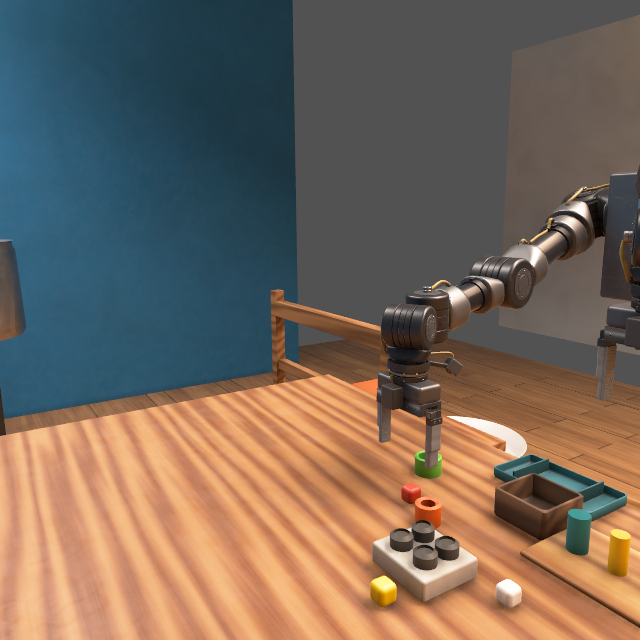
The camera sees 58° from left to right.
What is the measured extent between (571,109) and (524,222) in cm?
114.4

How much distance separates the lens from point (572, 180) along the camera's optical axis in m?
5.420

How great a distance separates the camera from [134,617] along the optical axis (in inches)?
25.40

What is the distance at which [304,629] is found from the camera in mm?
624

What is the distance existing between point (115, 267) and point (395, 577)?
3.559 meters

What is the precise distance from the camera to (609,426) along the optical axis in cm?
343.4

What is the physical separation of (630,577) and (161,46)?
4.031 meters

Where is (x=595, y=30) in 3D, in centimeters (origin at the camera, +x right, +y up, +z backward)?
(244.2, 256.6, -507.3)

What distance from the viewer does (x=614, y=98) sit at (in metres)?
4.995

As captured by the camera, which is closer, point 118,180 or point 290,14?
point 118,180

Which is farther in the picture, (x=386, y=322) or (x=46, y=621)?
(x=386, y=322)

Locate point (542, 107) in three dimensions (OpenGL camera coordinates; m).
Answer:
(2.180, 2.082, -5.607)

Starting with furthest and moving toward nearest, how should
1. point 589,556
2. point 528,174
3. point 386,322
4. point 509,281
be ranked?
point 528,174, point 509,281, point 386,322, point 589,556

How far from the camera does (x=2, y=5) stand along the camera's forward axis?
330.9 cm

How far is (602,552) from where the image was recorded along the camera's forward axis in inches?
29.29

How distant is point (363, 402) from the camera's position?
1.351 metres

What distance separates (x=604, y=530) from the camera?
0.809 m

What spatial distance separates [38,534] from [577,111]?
18.818ft

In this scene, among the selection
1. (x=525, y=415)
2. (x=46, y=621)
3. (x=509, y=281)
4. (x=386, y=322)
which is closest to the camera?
(x=46, y=621)

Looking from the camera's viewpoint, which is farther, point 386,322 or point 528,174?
point 528,174

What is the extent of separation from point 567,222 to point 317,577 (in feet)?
3.011

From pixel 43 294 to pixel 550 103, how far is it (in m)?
4.813

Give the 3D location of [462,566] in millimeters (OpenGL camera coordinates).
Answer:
(171, -297, -689)
